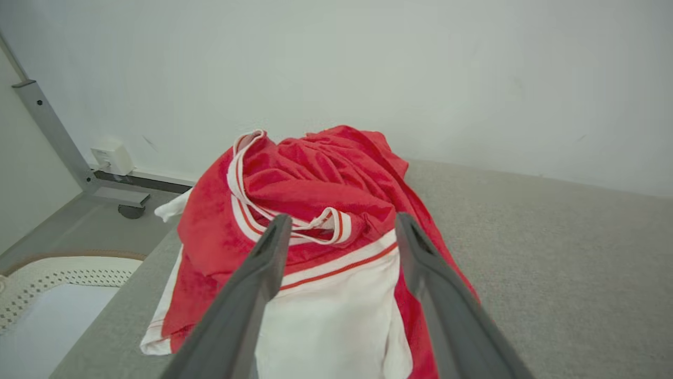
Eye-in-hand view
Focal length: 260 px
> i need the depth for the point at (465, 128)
Its depth is about 0.493 m.
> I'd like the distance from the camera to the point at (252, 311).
Depth: 0.067 m.
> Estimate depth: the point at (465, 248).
0.221 m.
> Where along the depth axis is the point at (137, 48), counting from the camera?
The point at (137, 48) sits about 0.554 m away.
